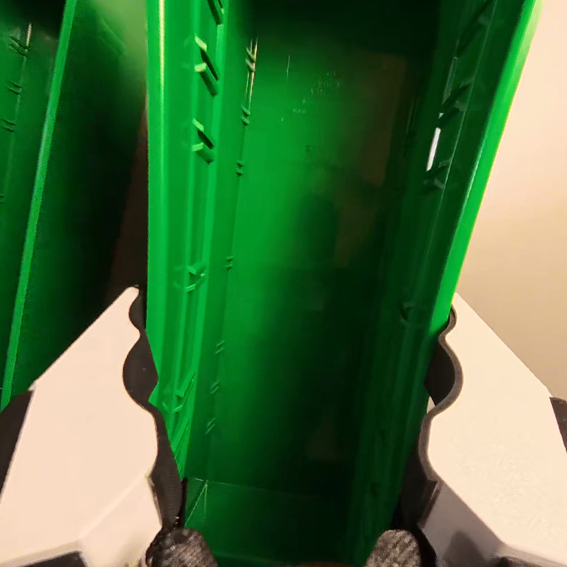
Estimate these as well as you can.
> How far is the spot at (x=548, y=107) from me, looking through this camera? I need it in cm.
Approximately 26.1 centimeters
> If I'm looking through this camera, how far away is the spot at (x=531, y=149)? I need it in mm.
Approximately 263 millimeters
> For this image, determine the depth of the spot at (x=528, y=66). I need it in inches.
Approximately 10.2 inches
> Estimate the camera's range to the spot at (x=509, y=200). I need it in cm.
Approximately 26.6 centimeters
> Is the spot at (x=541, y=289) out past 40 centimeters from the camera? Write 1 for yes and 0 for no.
0
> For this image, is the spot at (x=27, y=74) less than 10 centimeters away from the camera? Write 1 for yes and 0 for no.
0
